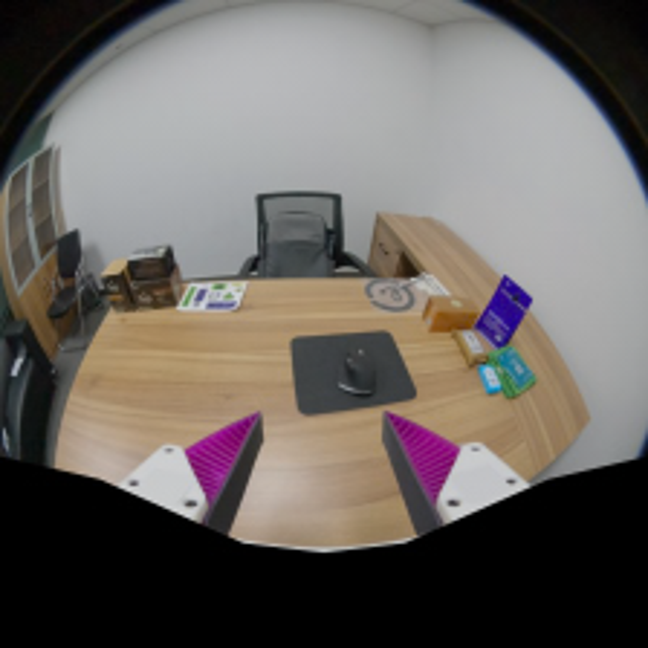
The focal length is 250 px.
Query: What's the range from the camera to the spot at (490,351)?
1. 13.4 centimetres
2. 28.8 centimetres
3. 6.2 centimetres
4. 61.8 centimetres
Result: 4. 61.8 centimetres
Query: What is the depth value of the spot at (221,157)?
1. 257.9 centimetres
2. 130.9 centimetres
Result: 2. 130.9 centimetres
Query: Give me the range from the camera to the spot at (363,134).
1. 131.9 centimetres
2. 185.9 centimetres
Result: 1. 131.9 centimetres
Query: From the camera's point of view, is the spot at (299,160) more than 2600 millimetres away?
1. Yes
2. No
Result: 2. No
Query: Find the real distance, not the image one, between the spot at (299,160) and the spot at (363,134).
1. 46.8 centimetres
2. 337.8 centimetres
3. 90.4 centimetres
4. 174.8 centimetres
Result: 1. 46.8 centimetres
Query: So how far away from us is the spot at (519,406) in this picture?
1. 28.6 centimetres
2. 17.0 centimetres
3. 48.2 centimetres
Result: 3. 48.2 centimetres
